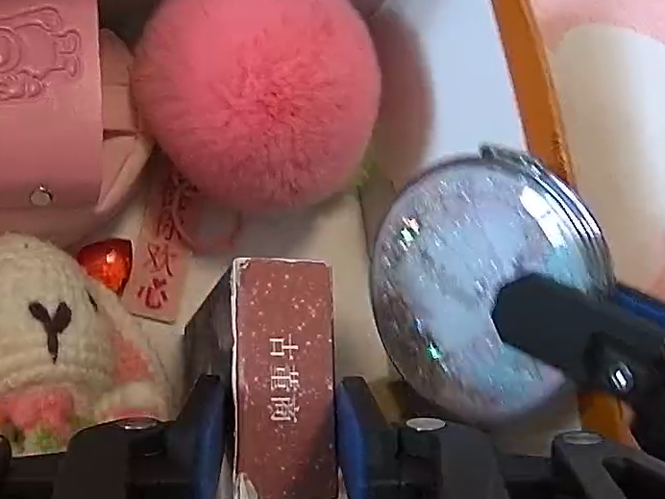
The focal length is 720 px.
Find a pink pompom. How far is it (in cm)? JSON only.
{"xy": [258, 79], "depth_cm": 21.1}
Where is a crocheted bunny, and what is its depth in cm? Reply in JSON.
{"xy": [11, 322], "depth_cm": 17.8}
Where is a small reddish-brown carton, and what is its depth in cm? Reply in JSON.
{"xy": [282, 350], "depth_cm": 14.2}
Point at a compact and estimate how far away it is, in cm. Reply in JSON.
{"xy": [474, 290], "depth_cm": 18.1}
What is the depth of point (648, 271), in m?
0.23
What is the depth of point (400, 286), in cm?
19.7
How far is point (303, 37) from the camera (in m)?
0.21
